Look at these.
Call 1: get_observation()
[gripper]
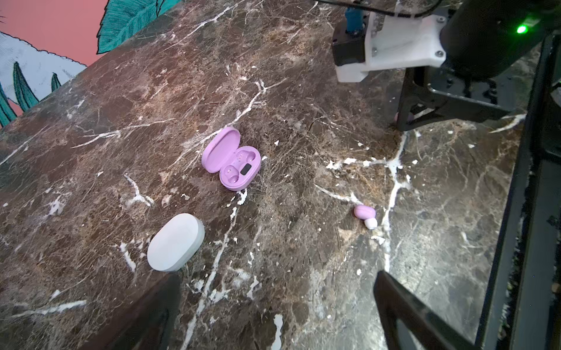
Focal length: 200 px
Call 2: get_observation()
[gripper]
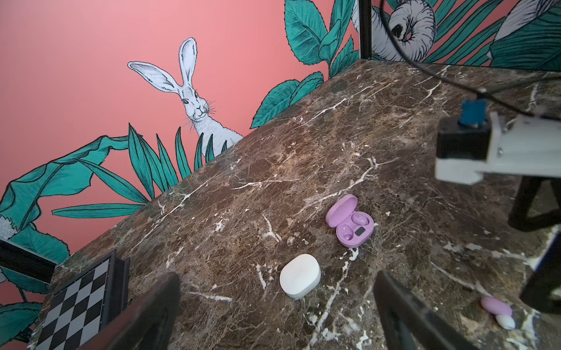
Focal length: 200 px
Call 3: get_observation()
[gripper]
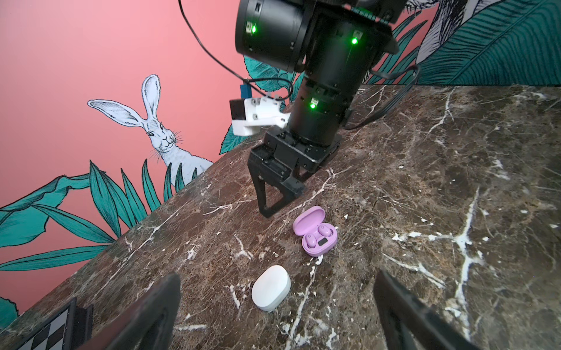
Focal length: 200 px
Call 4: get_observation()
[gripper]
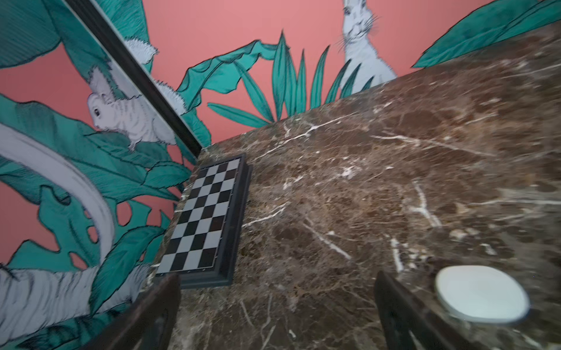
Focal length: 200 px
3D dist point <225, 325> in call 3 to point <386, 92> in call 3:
0.671 m
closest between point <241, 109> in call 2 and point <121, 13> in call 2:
point <121, 13> in call 2
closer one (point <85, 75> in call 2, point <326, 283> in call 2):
point <326, 283> in call 2
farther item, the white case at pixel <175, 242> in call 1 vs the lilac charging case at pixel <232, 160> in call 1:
the lilac charging case
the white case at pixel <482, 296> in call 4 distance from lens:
0.183 m
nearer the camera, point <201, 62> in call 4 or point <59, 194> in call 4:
point <59, 194> in call 4
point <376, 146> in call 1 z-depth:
0.262 m
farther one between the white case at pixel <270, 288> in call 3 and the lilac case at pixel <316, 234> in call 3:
the lilac case
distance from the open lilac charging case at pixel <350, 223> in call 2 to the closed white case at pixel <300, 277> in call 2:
0.108 m
